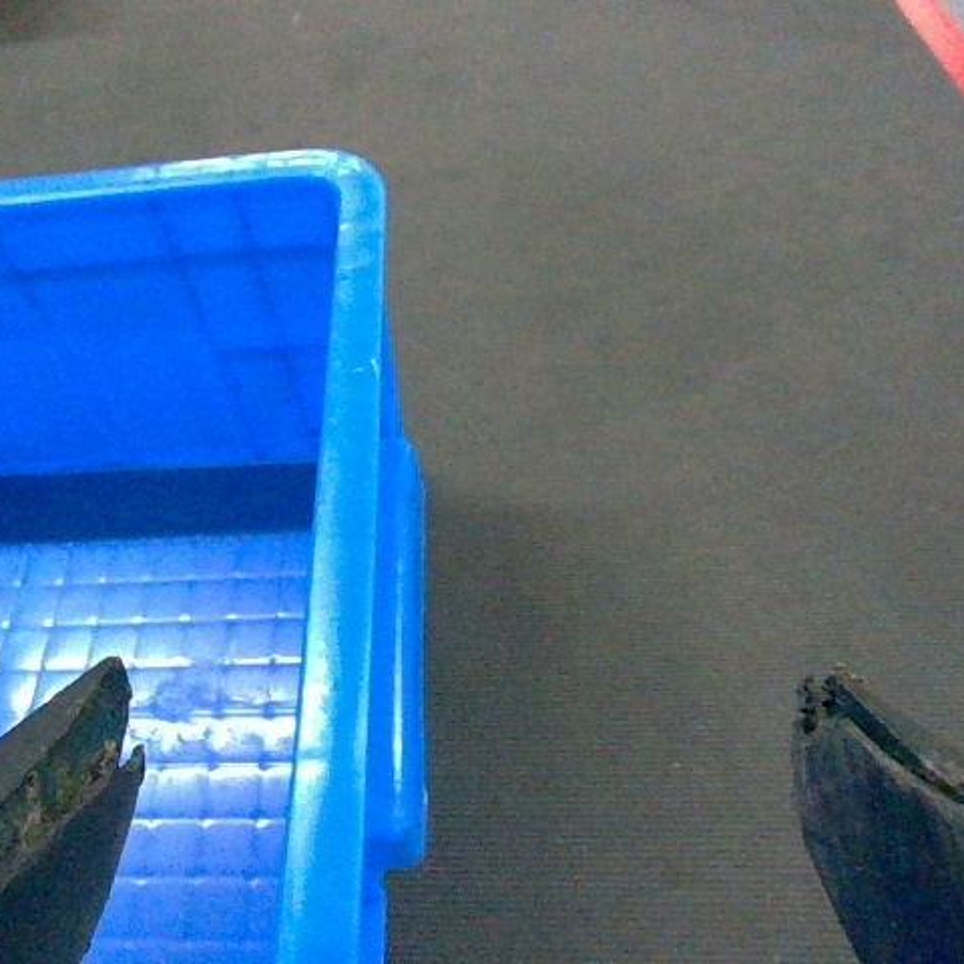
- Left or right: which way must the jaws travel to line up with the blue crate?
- Left
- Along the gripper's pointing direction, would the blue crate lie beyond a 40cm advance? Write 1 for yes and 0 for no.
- 0
